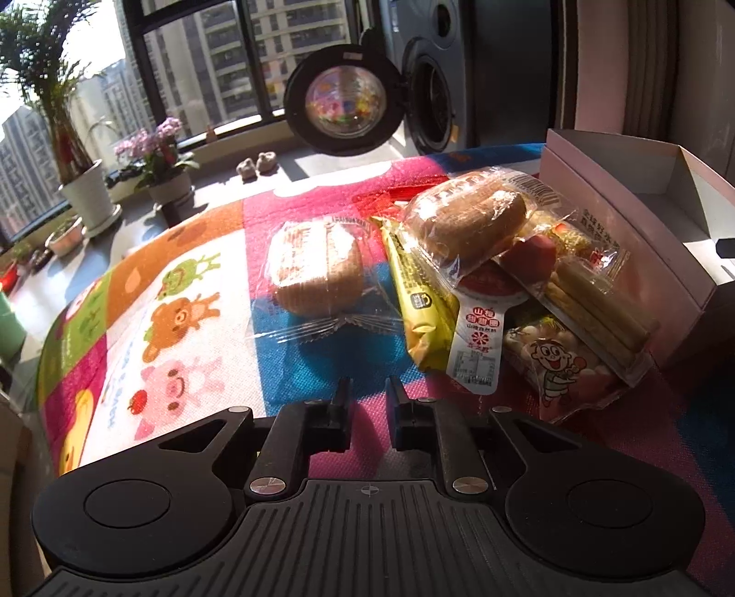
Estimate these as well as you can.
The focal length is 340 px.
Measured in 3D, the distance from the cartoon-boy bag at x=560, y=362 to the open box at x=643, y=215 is 9.6 centimetres.
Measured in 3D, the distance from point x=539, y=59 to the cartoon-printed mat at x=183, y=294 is 72.1 centimetres.
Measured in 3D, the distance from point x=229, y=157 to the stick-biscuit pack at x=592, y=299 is 223.2 centimetres.
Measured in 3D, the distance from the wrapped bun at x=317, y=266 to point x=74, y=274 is 208.4 centimetres.
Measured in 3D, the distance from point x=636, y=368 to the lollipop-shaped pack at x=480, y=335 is 8.5 centimetres.
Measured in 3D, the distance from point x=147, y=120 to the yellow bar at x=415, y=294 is 244.4 centimetres.
